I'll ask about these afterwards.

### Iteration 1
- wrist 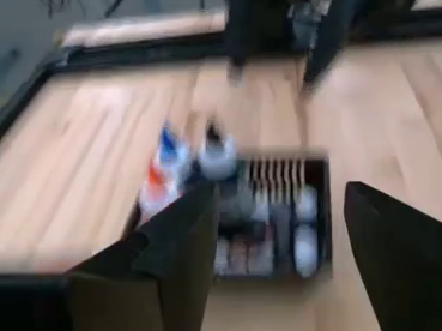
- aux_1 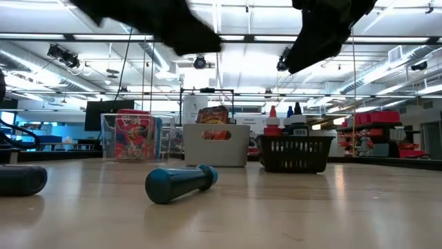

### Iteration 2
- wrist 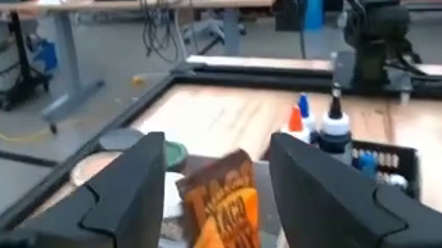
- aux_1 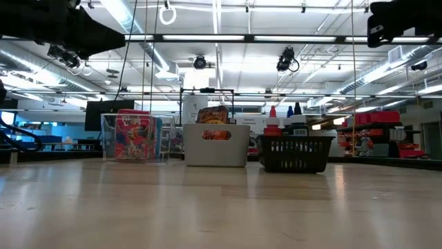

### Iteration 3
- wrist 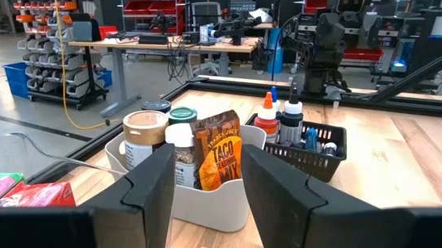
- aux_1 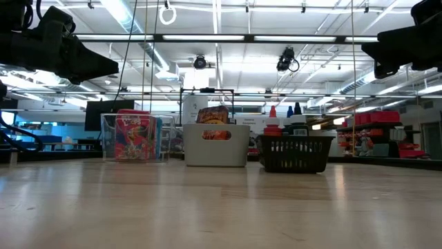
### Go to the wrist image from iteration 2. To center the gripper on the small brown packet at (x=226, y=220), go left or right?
Right.

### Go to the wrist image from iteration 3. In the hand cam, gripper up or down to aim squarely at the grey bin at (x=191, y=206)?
Down.

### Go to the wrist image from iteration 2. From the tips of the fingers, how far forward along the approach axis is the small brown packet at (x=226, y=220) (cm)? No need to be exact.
17 centimeters.

